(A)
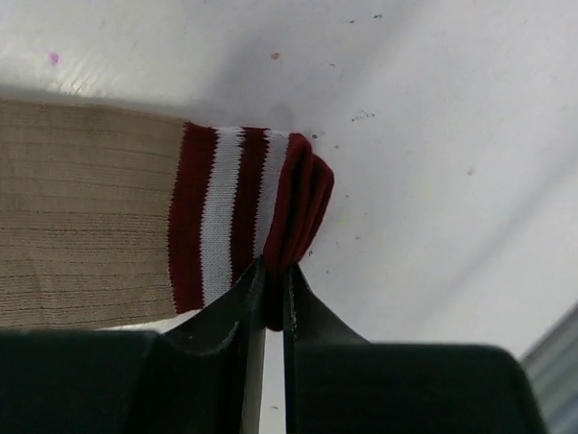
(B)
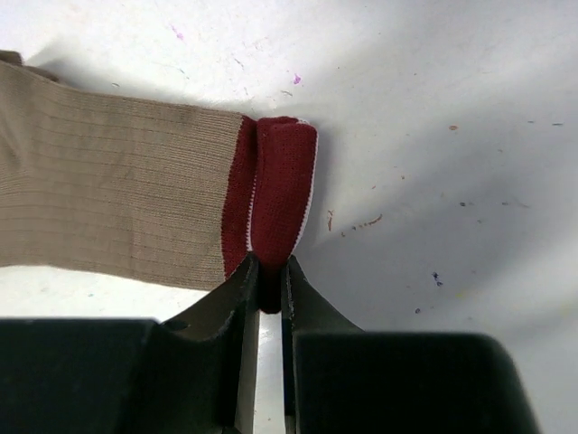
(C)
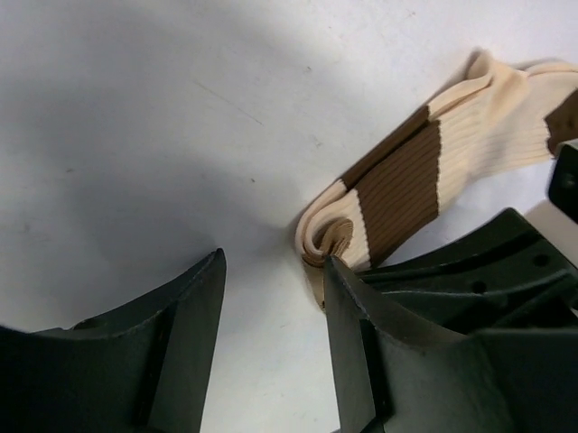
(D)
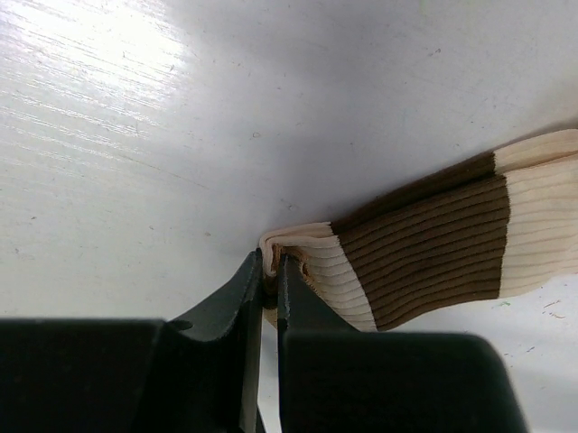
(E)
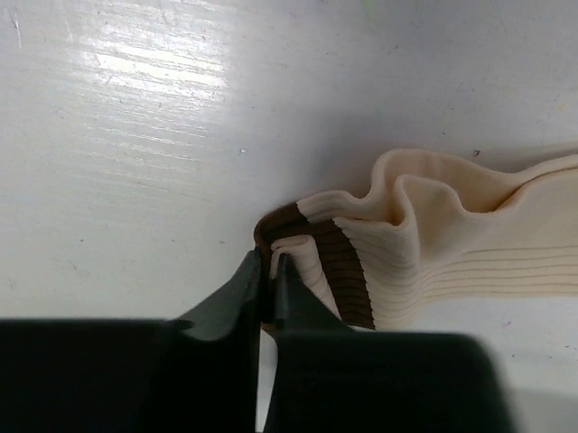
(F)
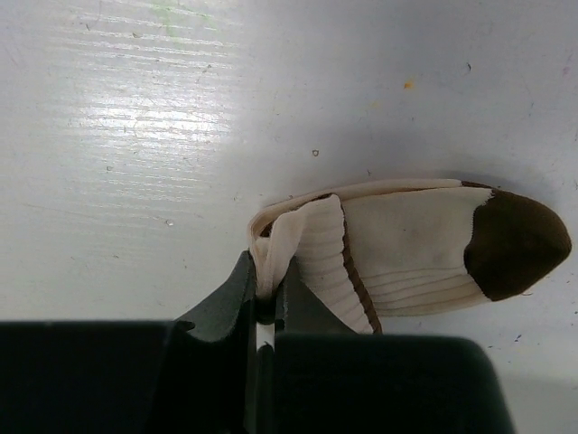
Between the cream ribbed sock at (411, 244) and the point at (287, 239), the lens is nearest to the point at (287, 239).
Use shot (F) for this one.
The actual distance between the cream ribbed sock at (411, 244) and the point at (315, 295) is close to 8.0 centimetres.
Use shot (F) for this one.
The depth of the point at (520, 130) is 14.2 centimetres.
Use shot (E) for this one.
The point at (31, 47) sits 11.1 centimetres from the camera.
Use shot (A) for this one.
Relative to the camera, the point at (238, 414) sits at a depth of 6.5 centimetres.
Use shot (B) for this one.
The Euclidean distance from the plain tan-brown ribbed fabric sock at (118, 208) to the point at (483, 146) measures 16.2 centimetres.
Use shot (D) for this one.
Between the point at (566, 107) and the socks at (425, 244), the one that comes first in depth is the point at (566, 107).
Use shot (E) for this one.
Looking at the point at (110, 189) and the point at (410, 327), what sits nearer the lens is the point at (110, 189).
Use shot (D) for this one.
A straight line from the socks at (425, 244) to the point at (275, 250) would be 6.4 centimetres long.
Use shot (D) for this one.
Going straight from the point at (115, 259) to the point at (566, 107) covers 18.3 centimetres.
